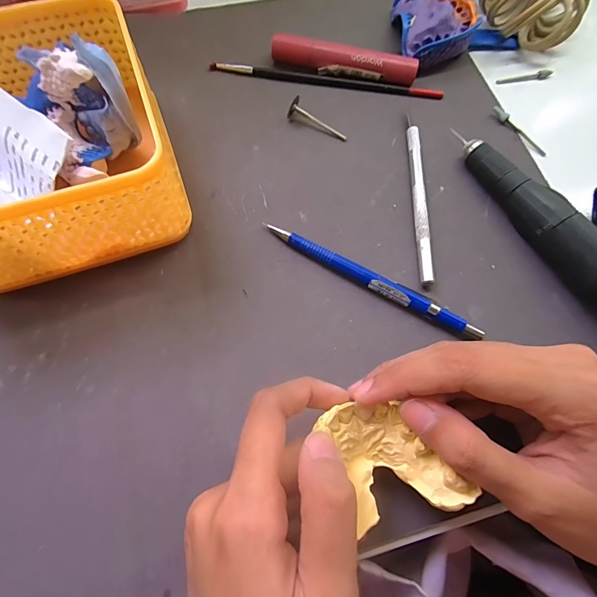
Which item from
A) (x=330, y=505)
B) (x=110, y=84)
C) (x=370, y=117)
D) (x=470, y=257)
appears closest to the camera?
(x=330, y=505)

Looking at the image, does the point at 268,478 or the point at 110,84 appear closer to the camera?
the point at 268,478

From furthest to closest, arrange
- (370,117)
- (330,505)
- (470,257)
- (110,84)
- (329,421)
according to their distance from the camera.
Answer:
1. (370,117)
2. (470,257)
3. (110,84)
4. (329,421)
5. (330,505)

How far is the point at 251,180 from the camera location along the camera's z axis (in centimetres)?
23.1

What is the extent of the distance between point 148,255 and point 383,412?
0.16 m

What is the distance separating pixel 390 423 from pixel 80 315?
0.17 meters

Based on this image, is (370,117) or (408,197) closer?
(408,197)

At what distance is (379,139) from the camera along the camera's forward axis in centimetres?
24.7

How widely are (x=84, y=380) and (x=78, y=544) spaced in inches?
2.92

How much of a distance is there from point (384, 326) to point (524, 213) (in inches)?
4.36

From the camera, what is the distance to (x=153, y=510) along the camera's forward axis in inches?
6.49

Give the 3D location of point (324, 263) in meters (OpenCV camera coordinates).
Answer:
(0.015, -0.021, 0.210)

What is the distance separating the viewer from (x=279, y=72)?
0.864ft

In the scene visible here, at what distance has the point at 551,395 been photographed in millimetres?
122

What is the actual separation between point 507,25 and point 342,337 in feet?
0.90

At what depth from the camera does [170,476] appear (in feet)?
0.56

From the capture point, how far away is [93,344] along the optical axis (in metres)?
0.19

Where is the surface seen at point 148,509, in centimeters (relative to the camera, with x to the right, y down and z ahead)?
(-7.0, 9.9, 16.5)

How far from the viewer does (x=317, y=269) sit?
211 millimetres

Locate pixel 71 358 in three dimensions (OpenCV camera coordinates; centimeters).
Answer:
(-12.2, 3.2, 18.9)

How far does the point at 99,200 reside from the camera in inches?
6.41

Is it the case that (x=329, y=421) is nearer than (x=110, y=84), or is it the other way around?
(x=329, y=421)

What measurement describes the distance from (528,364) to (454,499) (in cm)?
6.1
